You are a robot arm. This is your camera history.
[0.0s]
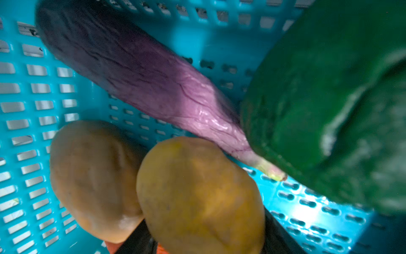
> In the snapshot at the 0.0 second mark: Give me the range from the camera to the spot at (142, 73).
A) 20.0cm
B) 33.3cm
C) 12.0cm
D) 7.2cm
D) 7.2cm
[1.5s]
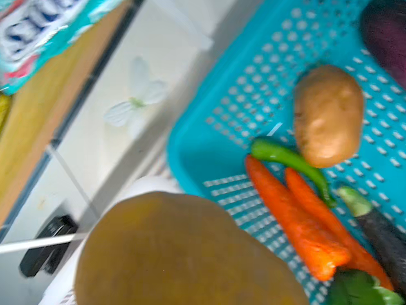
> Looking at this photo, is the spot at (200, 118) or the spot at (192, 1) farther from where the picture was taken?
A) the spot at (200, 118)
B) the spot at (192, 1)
B) the spot at (192, 1)
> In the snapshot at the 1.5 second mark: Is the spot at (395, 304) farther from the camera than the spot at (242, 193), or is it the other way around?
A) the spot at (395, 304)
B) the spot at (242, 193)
B) the spot at (242, 193)
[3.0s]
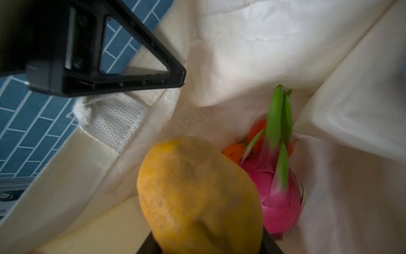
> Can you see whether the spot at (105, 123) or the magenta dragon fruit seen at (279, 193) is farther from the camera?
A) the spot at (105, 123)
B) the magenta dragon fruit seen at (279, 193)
B) the magenta dragon fruit seen at (279, 193)
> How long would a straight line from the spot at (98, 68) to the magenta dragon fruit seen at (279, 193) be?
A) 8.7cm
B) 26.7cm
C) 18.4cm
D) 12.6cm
C) 18.4cm
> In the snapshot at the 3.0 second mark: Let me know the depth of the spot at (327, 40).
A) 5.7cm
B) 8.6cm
B) 8.6cm
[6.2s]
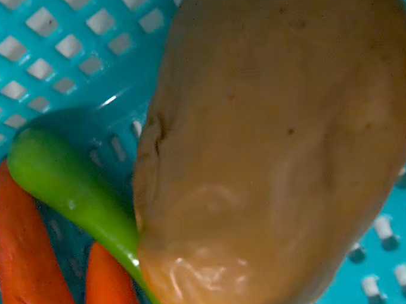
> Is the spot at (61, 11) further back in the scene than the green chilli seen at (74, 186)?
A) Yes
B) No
B) No
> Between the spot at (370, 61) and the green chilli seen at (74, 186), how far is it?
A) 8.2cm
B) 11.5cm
A) 8.2cm
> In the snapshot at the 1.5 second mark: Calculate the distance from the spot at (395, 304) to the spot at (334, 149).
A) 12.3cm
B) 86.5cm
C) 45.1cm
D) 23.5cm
A) 12.3cm
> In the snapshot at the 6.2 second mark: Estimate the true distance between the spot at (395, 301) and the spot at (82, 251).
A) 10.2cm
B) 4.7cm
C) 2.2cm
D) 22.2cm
A) 10.2cm
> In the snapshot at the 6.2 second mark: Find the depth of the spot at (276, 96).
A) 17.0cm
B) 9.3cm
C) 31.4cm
B) 9.3cm
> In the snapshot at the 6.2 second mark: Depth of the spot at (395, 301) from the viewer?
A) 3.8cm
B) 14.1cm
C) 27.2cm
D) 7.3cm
B) 14.1cm
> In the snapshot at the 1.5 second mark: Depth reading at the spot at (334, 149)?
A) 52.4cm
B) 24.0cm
B) 24.0cm
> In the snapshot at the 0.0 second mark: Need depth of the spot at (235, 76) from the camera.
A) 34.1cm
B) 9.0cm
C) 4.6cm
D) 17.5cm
B) 9.0cm
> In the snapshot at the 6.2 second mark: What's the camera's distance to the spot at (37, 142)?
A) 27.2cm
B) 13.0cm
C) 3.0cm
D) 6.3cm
B) 13.0cm
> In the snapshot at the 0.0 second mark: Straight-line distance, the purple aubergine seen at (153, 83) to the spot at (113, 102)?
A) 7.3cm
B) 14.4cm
A) 7.3cm
